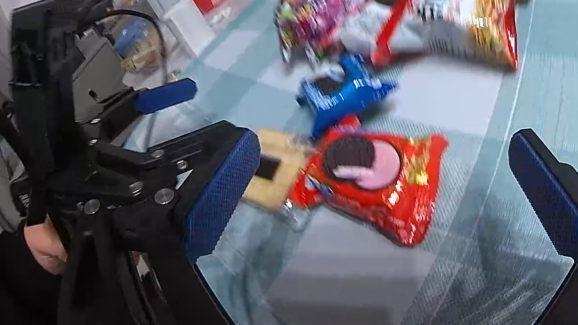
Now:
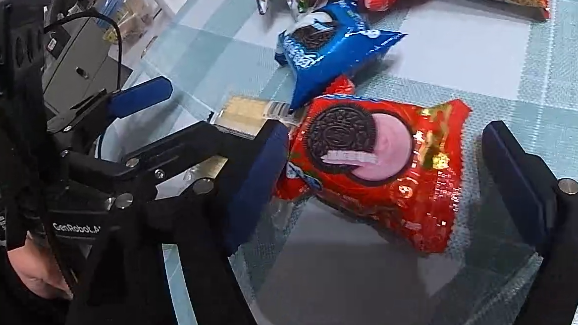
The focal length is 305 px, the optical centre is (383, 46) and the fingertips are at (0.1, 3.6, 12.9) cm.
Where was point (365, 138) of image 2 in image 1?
[367, 158]
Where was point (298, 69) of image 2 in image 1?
[317, 108]
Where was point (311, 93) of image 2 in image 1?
[327, 126]
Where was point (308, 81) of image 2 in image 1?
[325, 117]
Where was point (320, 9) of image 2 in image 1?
[335, 62]
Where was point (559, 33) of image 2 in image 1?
[525, 83]
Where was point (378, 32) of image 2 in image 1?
[380, 84]
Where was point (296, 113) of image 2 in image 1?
[315, 141]
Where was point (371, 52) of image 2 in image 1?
[375, 99]
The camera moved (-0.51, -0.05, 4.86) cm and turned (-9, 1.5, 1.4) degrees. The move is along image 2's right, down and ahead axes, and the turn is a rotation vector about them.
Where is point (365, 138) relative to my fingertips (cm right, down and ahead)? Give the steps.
Same point in image 1: (367, 158)
Lens distortion: too large to triangulate
Estimated depth ≈ 11.3 cm
Right of the camera = (x - centre x) · depth / focal length = (365 - 383) · 11.3 / 305 = -0.7 cm
Down from the camera = (y - centre y) · depth / focal length = (138 - 46) · 11.3 / 305 = 3.4 cm
From the fingertips = (right, down, depth) - fingertips = (-0.7, 3.4, 11.3) - (0.1, 3.6, 12.9) = (-0.8, -0.2, -1.6) cm
Between the fingers? yes
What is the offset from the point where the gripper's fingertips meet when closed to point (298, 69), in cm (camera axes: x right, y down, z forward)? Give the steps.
Same point in image 1: (317, 108)
Lens distortion: small
Corrected for the turn = (317, 108) rotated by (9, -1.5, -1.4) degrees = (311, 61)
Parallax in x = 311 - 298 = 13 px
Pixels from centre = 311 - 383 = -72 px
Depth = (focal length · move right - pixels from centre · move ahead) / parallax = (305 · (-0.51) - (-72) · 4.86) / 13 = (-155.55 - (-349.92)) / 13 = 194.37 / 13 = 15.0 cm
Right of the camera ≈ -4.3 cm
Down from the camera ≈ 1.1 cm
From the fingertips = (right, down, depth) - fingertips = (-4.3, 1.1, 15.0) - (0.1, 3.6, 12.9) = (-4.4, -2.5, 2.1) cm
Between the fingers? no
